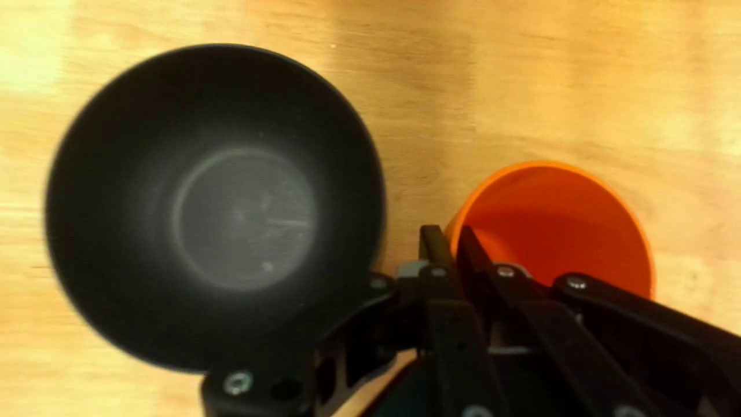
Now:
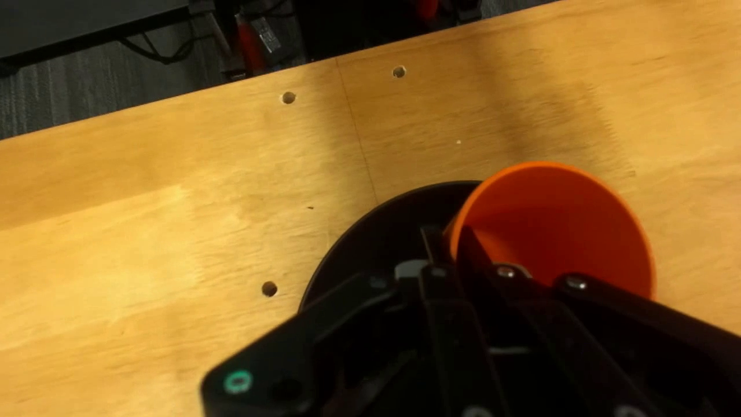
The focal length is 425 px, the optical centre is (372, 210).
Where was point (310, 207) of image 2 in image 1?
hidden
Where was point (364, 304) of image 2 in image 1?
on the gripper
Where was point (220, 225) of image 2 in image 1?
[91, 40]
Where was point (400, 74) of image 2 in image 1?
out of view
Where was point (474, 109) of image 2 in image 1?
[361, 22]
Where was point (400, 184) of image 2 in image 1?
hidden
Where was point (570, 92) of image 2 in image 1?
[453, 38]
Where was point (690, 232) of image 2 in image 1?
hidden
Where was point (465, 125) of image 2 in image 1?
[346, 33]
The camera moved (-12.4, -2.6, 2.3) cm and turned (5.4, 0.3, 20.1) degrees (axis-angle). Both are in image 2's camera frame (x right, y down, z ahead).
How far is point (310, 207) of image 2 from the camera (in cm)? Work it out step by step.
Same point in image 1: hidden, so can't triangulate
Depth ≈ 28.5 cm
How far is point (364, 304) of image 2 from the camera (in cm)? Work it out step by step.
Same point in image 1: it moves with the camera, so can't triangulate
Depth ≈ 11.0 cm
